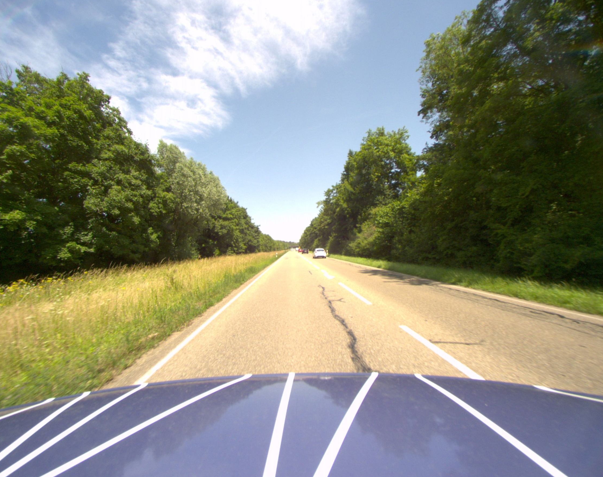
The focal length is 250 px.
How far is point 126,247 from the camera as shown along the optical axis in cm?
1843

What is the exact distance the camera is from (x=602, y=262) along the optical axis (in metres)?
7.63

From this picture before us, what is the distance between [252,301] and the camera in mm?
7823

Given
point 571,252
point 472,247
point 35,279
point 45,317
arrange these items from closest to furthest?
point 45,317
point 571,252
point 472,247
point 35,279

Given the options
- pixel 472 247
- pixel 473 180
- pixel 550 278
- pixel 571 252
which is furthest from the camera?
pixel 472 247

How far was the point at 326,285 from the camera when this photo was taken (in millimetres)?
10572

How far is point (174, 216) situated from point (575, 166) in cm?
3553

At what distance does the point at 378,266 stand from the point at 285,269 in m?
7.04

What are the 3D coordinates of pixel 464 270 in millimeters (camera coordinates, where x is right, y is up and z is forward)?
(9411, -1861, 14551)

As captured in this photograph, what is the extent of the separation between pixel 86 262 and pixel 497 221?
3493 cm

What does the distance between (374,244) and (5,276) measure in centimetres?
3106

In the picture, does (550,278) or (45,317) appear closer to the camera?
(45,317)

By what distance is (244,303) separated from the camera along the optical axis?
7.50m

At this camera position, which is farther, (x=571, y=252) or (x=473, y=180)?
(x=473, y=180)

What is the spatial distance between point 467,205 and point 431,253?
4497 mm

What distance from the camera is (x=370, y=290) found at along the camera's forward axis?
362 inches

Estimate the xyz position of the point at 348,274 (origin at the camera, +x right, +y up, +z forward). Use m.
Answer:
(2.80, -2.16, 14.79)

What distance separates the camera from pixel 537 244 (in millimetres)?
8965

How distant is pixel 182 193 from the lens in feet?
94.3

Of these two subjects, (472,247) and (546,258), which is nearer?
(546,258)

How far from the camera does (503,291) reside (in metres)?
7.56

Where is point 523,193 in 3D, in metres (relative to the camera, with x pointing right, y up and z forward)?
(8.64, 1.72, 10.02)

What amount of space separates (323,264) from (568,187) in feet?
53.3
